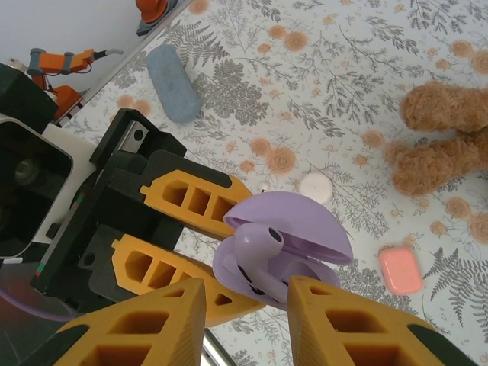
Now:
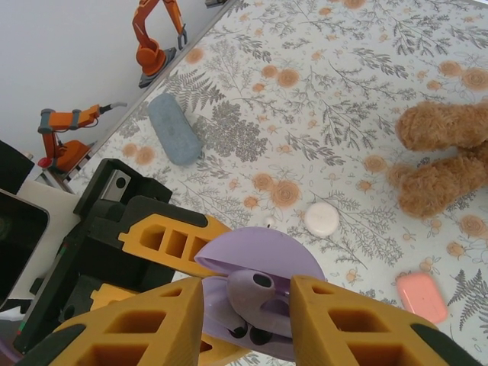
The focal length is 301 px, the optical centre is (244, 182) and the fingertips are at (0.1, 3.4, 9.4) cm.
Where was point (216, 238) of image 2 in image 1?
[246, 199]
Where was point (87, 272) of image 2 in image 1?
[104, 222]
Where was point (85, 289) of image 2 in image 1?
[106, 238]
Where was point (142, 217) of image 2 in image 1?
[165, 172]
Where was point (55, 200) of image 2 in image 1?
[74, 147]
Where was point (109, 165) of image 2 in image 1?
[127, 115]
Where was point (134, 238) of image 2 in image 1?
[156, 192]
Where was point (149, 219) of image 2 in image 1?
[171, 174]
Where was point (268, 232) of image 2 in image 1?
[298, 198]
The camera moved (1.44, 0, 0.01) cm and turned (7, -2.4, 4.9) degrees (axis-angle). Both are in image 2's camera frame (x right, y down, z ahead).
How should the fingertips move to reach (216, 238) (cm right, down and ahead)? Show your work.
Same point in image 1: (246, 199)
Lens distortion: small
Corrected for the turn = (246, 199) rotated by (-7, 2.4, -4.9) degrees = (262, 236)
Shift in x = 262 - 216 = 46 px
Pixels from centre = 262 - 244 = 18 px
Depth = (focal length * move right - pixels from centre * move ahead) / shift = (301 * 1.44 - 18 * 0.01) / 46 = (433.44 - 0.18) / 46 = 433.26 / 46 = 9.4 cm
Right of the camera = (x - centre x) * depth / focal length = (216 - 244) * 9.4 / 301 = -0.9 cm
Down from the camera = (y - centre y) * depth / focal length = (238 - 182) * 9.4 / 301 = 1.7 cm
Offset = (right, down, depth) - fingertips = (-0.9, 1.7, 9.4) - (0.1, 3.4, 9.4) = (-1.0, -1.7, 0.0) cm
Between the fingers? maybe
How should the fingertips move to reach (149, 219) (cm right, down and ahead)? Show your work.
Same point in image 1: (171, 174)
Lens distortion: small
Corrected for the turn = (171, 174) rotated by (-7, 2.4, -4.9) degrees = (185, 216)
Shift in x = 185 - 149 = 36 px
Pixels from centre = 185 - 244 = -59 px
Depth = (focal length * move right - pixels from centre * move ahead) / shift = (301 * 1.44 - (-59) * 0.01) / 36 = (433.44 - (-0.59)) / 36 = 434.03 / 36 = 12.1 cm
Right of the camera = (x - centre x) * depth / focal length = (149 - 244) * 12.1 / 301 = -3.8 cm
Down from the camera = (y - centre y) * depth / focal length = (219 - 182) * 12.1 / 301 = 1.5 cm
Offset = (right, down, depth) - fingertips = (-3.8, 1.5, 12.1) - (0.1, 3.4, 9.4) = (-3.9, -1.9, 2.7) cm
Between the fingers? no
